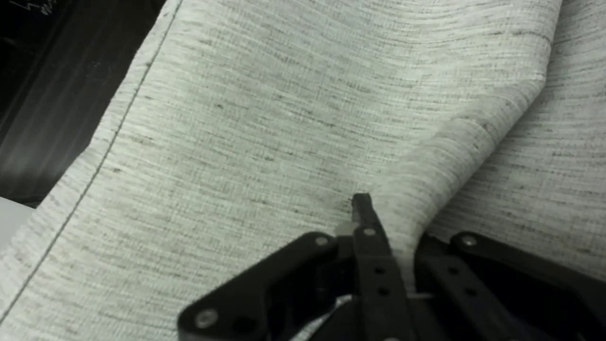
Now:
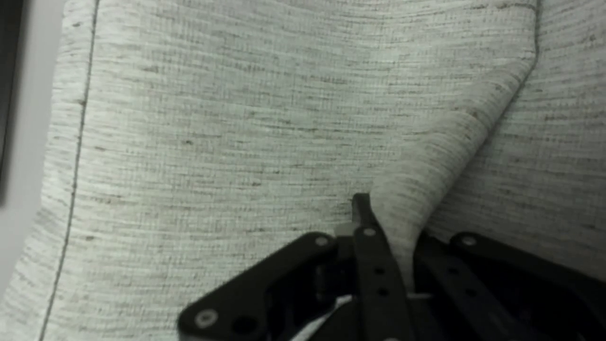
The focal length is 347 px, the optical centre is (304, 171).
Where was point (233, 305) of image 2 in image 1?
on the gripper
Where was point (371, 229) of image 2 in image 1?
on the gripper
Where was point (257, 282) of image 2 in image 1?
on the gripper
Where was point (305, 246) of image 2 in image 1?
on the gripper
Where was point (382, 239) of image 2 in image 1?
on the gripper
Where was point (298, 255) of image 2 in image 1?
on the gripper
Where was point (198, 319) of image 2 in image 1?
on the gripper
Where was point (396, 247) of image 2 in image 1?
on the gripper
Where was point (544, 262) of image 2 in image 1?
on the gripper
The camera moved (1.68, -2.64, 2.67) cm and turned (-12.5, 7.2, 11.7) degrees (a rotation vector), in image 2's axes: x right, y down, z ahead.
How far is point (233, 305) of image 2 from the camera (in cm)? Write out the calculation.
In image 1: it moves with the camera, so can't triangulate
Depth by eye ≈ 9.1 cm
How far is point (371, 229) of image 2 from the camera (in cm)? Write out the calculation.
In image 1: it moves with the camera, so can't triangulate
Depth by eye ≈ 12.9 cm
